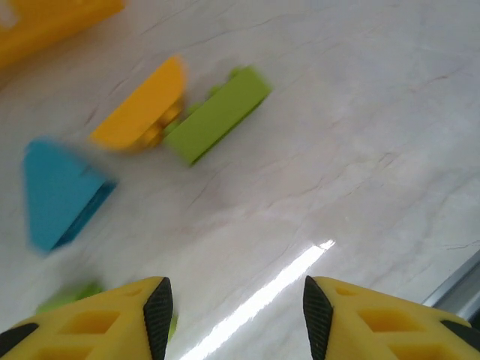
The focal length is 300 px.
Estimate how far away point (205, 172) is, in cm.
18.9
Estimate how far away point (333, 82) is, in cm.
20.0
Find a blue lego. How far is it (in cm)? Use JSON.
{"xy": [60, 191], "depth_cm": 14.8}
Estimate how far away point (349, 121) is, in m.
0.20
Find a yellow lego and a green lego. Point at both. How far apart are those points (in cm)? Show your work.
Yellow lego: pixel (142, 106), depth ≈ 15.4 cm
Green lego: pixel (218, 112), depth ≈ 15.9 cm
Gap across the image ≈ 4.0 cm
Depth gap = 15.9 - 15.4 = 0.5 cm
Distance = sqrt(gap across the image^2 + depth gap^2) = sqrt(4.0^2 + 0.5^2) = 4.0 cm
